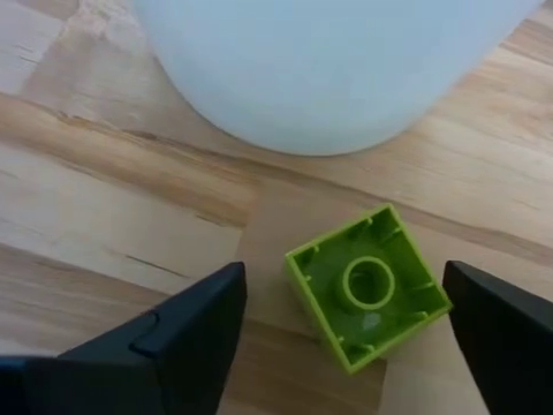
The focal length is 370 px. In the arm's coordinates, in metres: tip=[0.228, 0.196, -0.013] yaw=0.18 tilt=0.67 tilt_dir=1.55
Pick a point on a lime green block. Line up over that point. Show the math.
Lime green block: pixel (368, 286)
Going straight down, the gripper lands at: (348, 276)
Offset right in the image ~ 0.003 m
Offset up in the image ~ -0.004 m
Image right, in the arm's axes = (cos(yaw), sin(yaw)) = (cos(0.18), sin(0.18)) = (0.984, 0.179)
Image up, in the arm's axes = (-sin(yaw), cos(yaw)) = (-0.179, 0.984)
Move = offset right * image right + offset up * image up = 0.003 * (0.984, 0.179) + (-0.004) * (-0.179, 0.984) = (0.004, -0.003) m
Goal = tip + move = (0.228, 0.196) + (0.004, -0.003) = (0.232, 0.193) m
Distance to move = sqrt(0.004**2 + (-0.003)**2) = 0.005 m
Lined up before moving (within 0.02 m)? 0.005 < 0.02, so yes
